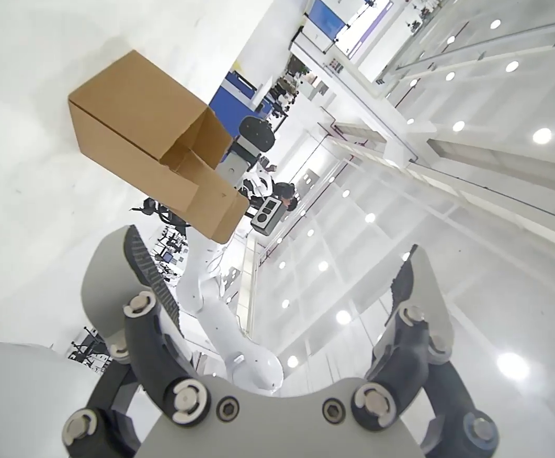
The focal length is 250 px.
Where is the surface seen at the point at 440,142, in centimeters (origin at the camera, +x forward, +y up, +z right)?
(583.9, 205.5, 386.5)

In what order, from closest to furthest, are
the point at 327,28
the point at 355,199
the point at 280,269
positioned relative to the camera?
the point at 327,28, the point at 355,199, the point at 280,269

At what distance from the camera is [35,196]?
0.718 feet

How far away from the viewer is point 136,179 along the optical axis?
25.4cm

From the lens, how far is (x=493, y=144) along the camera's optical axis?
4283 mm

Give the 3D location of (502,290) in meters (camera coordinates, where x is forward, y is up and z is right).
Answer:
(3.870, -0.996, 3.684)

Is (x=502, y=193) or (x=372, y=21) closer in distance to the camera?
(x=502, y=193)

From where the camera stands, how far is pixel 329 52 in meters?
6.00

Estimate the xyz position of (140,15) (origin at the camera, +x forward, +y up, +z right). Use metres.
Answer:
(0.201, 0.178, -0.114)

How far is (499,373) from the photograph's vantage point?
3.27 m

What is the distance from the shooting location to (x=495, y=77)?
447.8 centimetres

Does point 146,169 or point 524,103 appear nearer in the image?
point 146,169

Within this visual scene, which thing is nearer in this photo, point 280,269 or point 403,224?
point 403,224

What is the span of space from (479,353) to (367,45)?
22.744 feet

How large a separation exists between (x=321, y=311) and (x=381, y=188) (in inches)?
148.46

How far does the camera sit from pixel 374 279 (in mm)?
5755

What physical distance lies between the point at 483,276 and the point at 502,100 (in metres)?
3.16

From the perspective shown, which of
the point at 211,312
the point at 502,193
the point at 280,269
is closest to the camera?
the point at 211,312

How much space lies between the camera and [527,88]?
12.600 feet

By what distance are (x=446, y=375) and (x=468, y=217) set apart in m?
6.15

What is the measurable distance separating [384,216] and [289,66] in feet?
15.72

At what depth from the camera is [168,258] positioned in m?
7.67

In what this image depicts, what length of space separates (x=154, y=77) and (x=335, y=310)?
641.9cm
